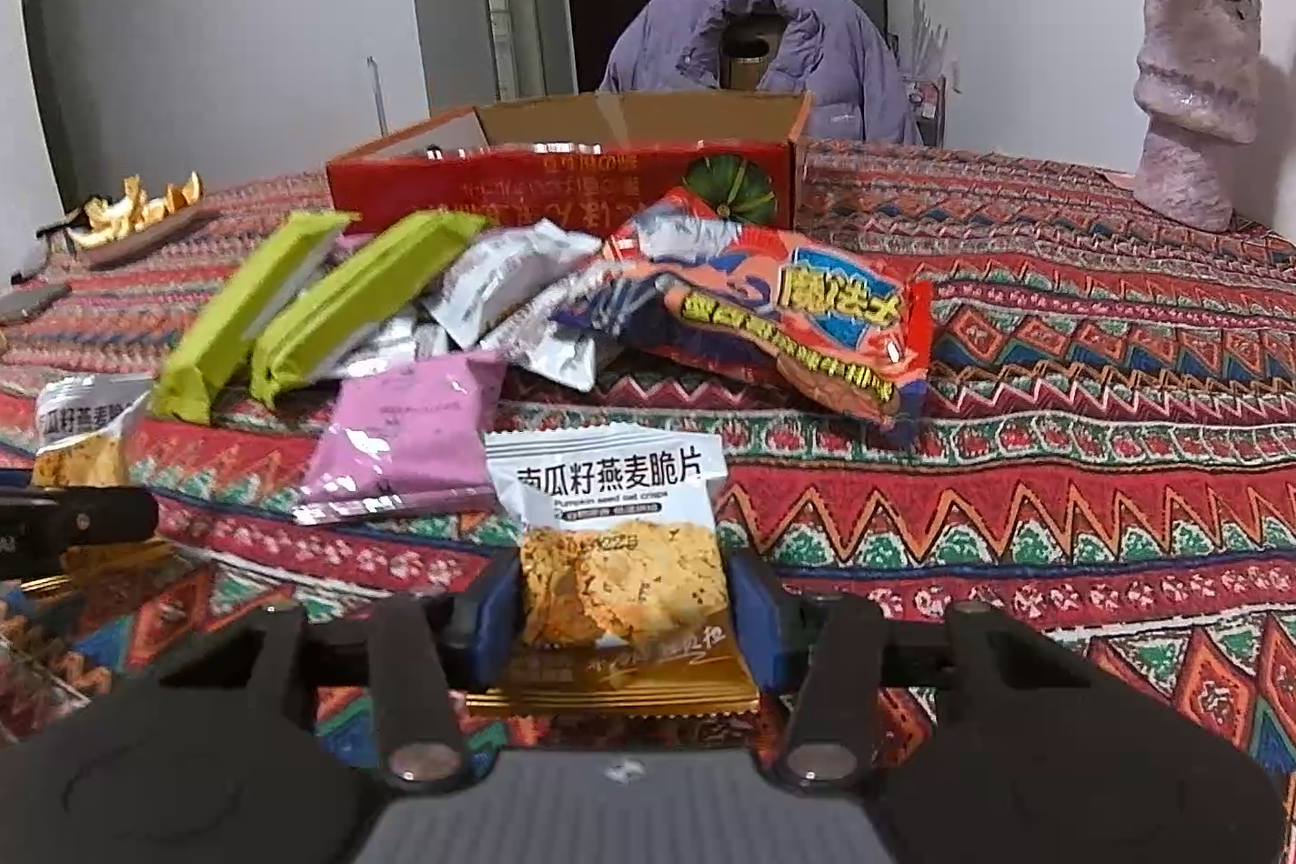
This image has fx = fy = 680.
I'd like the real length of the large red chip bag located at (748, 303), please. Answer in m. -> 0.142
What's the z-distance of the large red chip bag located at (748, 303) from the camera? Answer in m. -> 0.263
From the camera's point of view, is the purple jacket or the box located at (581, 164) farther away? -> purple jacket
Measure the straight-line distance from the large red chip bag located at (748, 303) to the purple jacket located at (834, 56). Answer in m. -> 1.064
